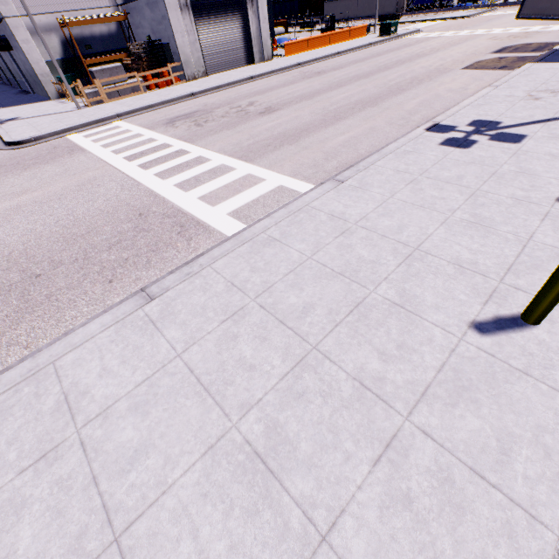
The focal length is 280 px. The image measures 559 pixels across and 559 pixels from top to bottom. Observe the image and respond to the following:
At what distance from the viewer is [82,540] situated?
8.08ft

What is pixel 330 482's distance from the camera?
2.56m

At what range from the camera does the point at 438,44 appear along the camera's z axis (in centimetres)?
2311

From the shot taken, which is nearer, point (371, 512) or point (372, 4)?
point (371, 512)

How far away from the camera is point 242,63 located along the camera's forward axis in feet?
79.3

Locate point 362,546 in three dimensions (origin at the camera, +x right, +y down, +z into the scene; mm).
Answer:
(662, 2141, 2242)

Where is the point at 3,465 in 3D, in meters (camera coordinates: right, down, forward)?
(-2.94, 1.98, 2.99)

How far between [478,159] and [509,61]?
14.8 meters

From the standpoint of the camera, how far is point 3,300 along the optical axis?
5387 mm

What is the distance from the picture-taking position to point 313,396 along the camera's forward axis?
3148 millimetres

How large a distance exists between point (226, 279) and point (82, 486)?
3008mm

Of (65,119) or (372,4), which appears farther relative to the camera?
(372,4)

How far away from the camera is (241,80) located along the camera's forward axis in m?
19.8

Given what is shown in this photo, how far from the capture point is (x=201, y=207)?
23.7 feet

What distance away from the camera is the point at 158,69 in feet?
65.1

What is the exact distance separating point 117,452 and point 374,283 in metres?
3.86

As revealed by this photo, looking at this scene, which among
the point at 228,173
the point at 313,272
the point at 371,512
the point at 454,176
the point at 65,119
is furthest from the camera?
the point at 65,119

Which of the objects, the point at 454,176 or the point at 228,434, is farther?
the point at 454,176

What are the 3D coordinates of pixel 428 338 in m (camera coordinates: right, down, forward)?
(1.87, 0.74, 3.51)

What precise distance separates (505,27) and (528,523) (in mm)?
39612

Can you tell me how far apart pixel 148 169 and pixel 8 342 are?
23.0 feet

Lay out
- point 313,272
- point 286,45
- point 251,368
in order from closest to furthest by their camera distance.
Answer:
1. point 251,368
2. point 313,272
3. point 286,45

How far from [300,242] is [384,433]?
338cm
